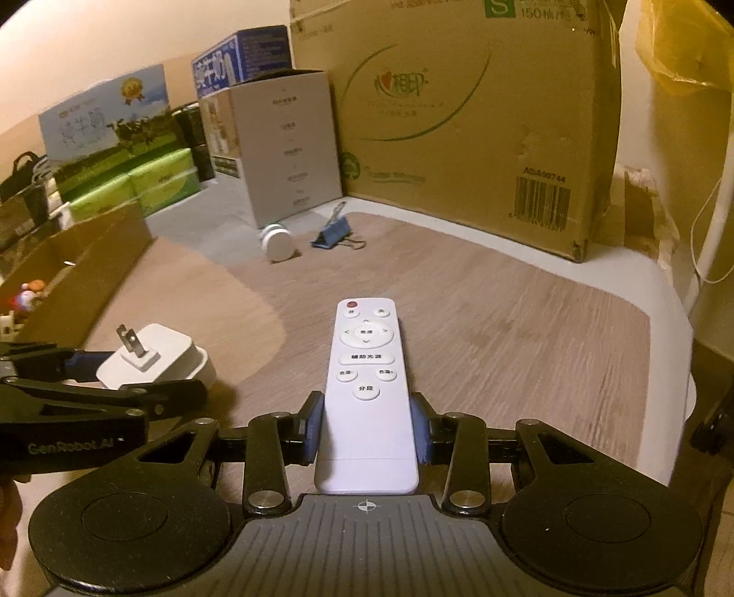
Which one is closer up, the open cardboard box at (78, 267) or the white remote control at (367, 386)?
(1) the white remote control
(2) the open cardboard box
1
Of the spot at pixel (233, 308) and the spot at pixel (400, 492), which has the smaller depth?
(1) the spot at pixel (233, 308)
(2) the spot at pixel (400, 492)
2
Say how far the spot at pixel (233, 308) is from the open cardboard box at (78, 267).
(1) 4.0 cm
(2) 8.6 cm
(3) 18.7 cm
3
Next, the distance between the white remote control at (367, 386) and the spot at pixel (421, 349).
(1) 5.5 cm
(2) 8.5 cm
2
